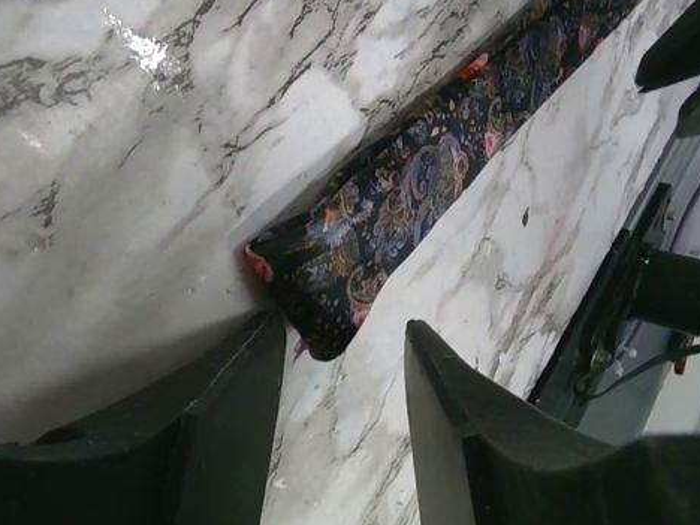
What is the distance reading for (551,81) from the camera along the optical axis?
232 mm

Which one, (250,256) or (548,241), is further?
(548,241)

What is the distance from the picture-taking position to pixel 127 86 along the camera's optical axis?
10.6 cm

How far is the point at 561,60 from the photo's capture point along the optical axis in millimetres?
234

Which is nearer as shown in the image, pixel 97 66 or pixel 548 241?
pixel 97 66

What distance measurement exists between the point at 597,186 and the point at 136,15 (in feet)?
1.072

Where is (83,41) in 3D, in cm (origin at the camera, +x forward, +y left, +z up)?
(9.7, 4.5, 3.7)

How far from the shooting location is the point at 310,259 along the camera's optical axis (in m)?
0.139

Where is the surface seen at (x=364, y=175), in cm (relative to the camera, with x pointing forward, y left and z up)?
(14.9, -0.4, 2.2)

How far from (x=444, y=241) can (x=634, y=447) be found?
18.9 cm

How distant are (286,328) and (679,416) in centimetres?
279.2

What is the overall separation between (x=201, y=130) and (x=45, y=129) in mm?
32

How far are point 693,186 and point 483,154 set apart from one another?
0.581 m

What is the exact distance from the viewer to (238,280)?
0.462 ft

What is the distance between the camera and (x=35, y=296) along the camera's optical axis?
10.3 centimetres

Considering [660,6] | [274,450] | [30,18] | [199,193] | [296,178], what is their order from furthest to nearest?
1. [660,6]
2. [274,450]
3. [296,178]
4. [199,193]
5. [30,18]

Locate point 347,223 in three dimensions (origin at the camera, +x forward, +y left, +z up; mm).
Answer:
(146, 1, 10)

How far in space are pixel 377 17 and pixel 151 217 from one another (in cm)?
8.3

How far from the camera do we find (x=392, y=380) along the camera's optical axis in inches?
8.59

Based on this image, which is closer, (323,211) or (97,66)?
(97,66)

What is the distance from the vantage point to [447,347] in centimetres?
11.4

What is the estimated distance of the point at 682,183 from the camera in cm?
60.5

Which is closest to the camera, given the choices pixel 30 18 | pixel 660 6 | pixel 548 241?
pixel 30 18
